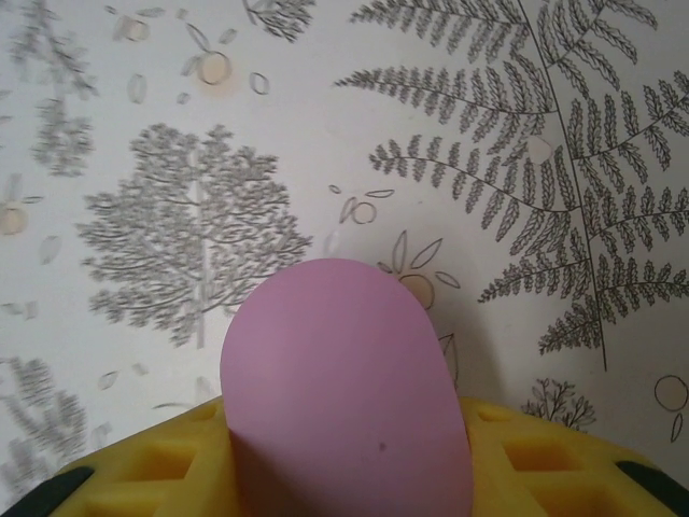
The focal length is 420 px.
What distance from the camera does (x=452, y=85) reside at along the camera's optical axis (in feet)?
0.357

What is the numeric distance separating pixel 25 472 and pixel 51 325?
0.041 meters

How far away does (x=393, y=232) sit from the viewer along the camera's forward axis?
10.9cm

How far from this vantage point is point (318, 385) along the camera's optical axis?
7.1 centimetres

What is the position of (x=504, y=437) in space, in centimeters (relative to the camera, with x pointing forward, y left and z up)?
(7.1, -2.7, -3.0)

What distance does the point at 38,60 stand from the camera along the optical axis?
11.9cm

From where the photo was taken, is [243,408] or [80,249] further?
[80,249]

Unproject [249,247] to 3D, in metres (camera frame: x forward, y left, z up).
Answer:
(0.112, 0.026, 0.003)

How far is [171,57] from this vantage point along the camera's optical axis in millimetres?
116

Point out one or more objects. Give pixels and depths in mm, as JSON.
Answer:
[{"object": "pink oval charging case", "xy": [345, 388], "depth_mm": 71}]

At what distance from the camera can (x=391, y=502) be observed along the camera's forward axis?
0.224ft

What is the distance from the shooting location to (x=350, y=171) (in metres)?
0.110

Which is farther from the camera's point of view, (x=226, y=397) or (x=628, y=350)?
(x=628, y=350)

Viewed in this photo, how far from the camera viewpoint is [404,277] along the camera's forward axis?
10.8 centimetres

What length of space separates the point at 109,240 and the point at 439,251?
90mm

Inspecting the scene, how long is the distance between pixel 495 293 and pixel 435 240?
2.0 cm

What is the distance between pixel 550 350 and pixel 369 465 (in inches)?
2.35
